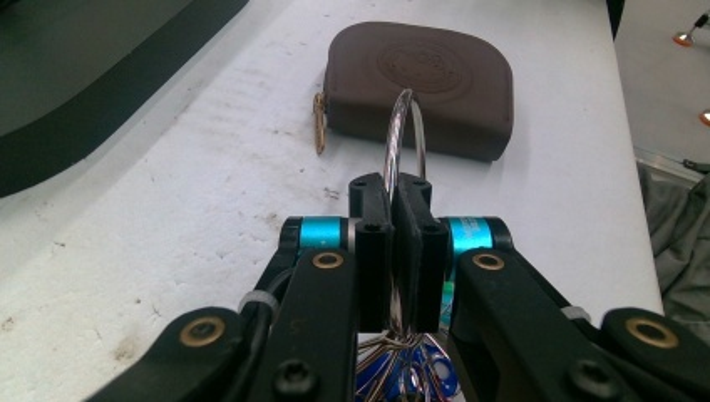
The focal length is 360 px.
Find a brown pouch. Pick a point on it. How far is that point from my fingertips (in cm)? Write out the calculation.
Where the fingertips would meet: pixel (386, 224), depth ≈ 11.4 cm
Brown pouch: pixel (387, 57), depth ≈ 20.6 cm
Ahead = object depth − fingertip depth = 20.6 − 11.4 = 9.2 cm
Right of the fingertips ≈ 0.9 cm
Down from the fingertips ≈ -8.9 cm
Distance = √(ahead² + right² + down²) = √(9.2² + 0.9² + (-8.9)²) = 12.8 cm
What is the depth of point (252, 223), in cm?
17.1
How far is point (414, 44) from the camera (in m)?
0.217
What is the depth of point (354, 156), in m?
0.200
